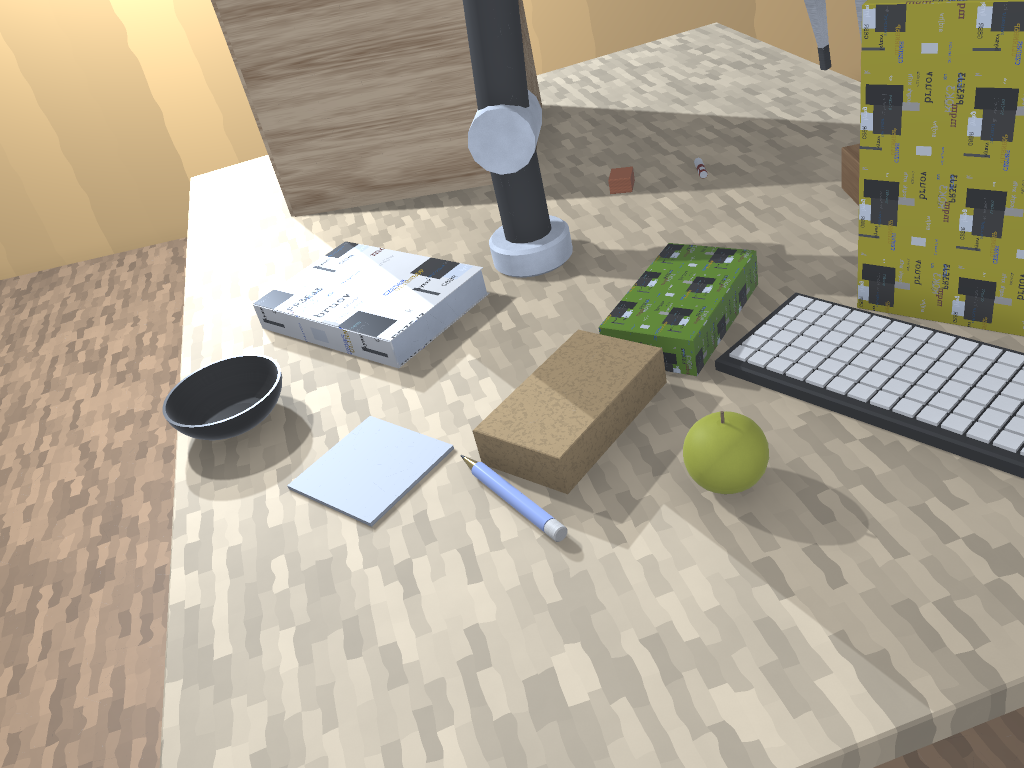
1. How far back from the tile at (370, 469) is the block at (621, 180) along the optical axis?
35.5 centimetres
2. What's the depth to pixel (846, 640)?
57.5 centimetres
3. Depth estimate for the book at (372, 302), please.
99.6 centimetres
